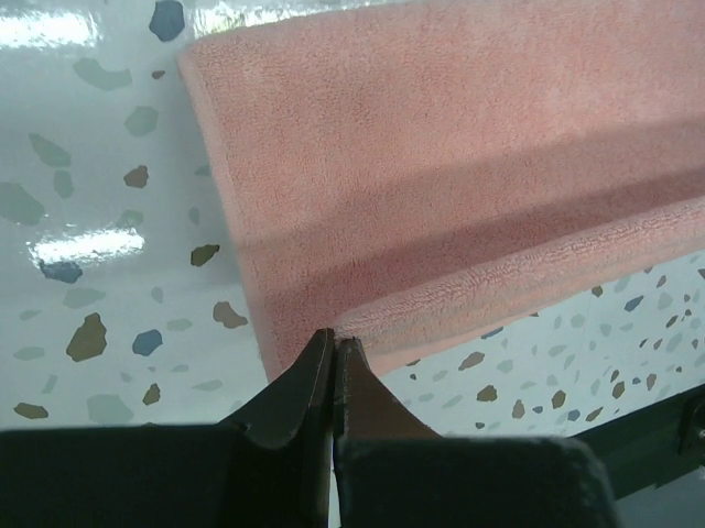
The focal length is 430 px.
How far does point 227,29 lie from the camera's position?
0.175 meters

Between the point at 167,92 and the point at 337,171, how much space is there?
80 millimetres

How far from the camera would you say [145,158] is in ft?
0.598

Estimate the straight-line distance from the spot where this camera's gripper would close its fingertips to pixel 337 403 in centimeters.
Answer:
6.3

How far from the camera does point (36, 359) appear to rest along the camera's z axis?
19.7cm

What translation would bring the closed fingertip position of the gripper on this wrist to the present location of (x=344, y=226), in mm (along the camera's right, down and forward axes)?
(1, -45, 65)

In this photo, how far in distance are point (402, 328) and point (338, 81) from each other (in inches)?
4.62

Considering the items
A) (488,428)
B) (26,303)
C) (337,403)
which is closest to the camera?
(337,403)

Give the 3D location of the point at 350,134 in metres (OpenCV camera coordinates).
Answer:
(-0.004, -0.063, 0.204)

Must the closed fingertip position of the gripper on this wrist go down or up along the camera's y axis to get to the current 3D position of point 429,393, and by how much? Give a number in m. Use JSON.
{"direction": "down", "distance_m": 0.062}

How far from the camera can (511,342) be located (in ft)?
1.001

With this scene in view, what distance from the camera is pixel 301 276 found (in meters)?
0.208

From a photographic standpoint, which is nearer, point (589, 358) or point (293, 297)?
point (293, 297)

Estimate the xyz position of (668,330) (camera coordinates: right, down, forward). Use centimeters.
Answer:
(26.9, 5.5, 37.0)

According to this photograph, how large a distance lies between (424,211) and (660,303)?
10.09 inches

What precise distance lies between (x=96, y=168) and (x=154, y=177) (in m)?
0.022

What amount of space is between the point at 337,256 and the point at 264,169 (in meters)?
0.054

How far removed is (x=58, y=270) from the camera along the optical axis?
18.6cm

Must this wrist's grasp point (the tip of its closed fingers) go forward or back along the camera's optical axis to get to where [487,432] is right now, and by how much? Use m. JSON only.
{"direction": "back", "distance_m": 0.115}

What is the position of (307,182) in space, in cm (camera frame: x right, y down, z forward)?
(-2.5, -4.1, 20.4)

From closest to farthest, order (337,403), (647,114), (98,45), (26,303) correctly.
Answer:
(337,403), (98,45), (26,303), (647,114)

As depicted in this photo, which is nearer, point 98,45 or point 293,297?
point 98,45

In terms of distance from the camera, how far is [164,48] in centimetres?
17.0

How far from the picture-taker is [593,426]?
15.09 inches

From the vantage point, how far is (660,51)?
24.5 centimetres

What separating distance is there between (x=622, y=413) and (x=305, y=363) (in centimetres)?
40.0

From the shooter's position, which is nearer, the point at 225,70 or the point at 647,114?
the point at 225,70
